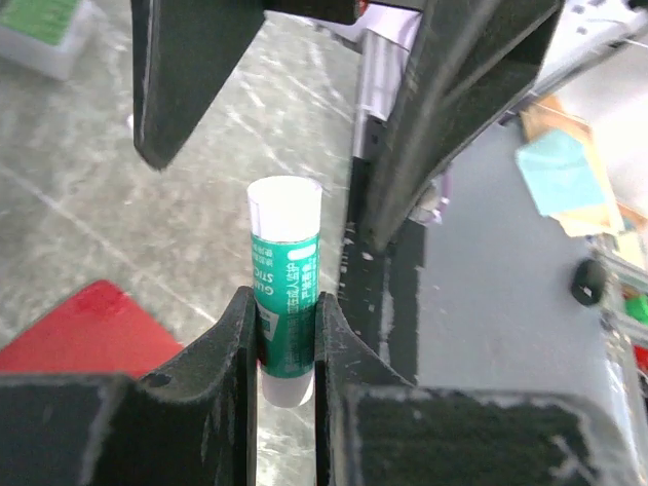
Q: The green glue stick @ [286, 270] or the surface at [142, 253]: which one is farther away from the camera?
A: the surface at [142, 253]
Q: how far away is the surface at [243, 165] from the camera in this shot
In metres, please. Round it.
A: about 0.54 m
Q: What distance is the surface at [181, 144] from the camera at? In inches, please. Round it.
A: about 6 in
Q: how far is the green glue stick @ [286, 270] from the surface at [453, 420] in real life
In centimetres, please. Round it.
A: about 9 cm
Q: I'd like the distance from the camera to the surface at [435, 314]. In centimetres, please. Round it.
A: about 59 cm
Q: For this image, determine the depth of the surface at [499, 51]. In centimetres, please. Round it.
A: about 11 cm
